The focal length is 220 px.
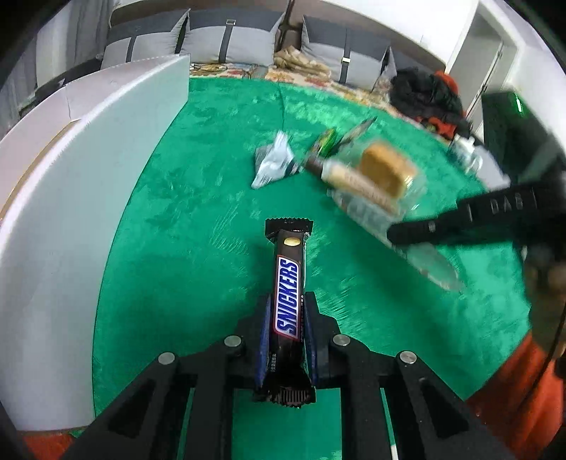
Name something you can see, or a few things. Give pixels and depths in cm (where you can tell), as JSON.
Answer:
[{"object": "green cloth", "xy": [176, 247], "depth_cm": 16.5}, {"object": "white board", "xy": [71, 212]}]

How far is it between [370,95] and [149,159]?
4.351 ft

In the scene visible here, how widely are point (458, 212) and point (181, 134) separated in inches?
12.95

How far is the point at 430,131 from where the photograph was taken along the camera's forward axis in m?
0.926

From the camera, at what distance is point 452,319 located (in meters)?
0.181

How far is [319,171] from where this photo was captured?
0.248m

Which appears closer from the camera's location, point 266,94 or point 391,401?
point 391,401

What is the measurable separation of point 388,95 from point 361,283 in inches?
55.29

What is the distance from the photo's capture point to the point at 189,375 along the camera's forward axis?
0.062 meters

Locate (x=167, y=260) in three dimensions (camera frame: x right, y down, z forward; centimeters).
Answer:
(-9.6, 1.4, 15.6)

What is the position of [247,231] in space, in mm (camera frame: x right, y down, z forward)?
(-34, -9, 189)

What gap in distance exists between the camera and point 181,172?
21.4cm

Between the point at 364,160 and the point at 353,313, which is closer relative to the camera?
the point at 353,313

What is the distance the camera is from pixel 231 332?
0.457 feet

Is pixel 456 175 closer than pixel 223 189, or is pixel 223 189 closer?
pixel 223 189

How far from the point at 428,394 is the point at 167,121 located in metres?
0.382

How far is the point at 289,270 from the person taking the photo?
12.0 cm

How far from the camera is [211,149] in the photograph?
0.249m
